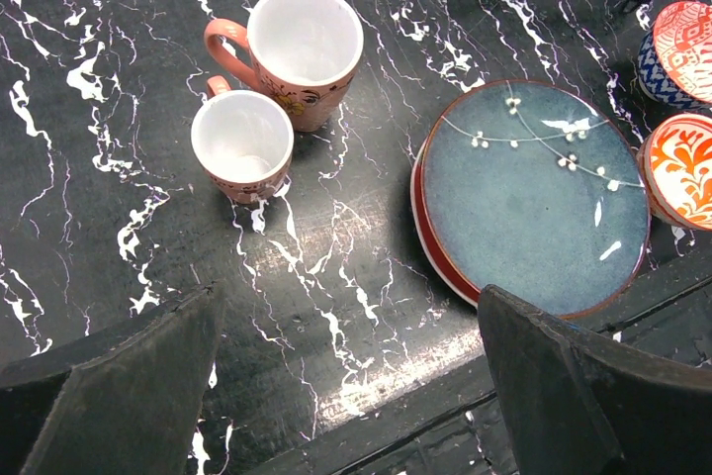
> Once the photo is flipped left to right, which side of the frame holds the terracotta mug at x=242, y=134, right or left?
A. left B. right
B. right
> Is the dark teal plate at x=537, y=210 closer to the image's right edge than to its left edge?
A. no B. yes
B. yes
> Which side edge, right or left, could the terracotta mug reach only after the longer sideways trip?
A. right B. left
A. right
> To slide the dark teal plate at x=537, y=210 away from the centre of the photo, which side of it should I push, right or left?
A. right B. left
B. left
